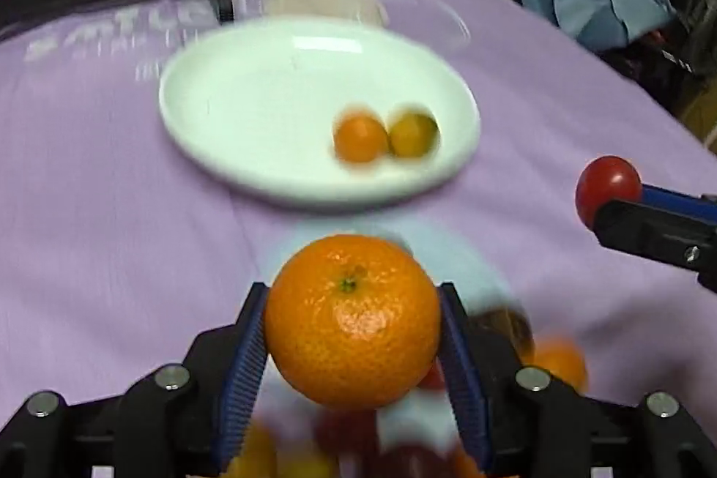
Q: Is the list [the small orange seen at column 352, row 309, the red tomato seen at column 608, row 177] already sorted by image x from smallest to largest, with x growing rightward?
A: yes
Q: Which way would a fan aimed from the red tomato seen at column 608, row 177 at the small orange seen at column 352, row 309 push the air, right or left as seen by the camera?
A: left
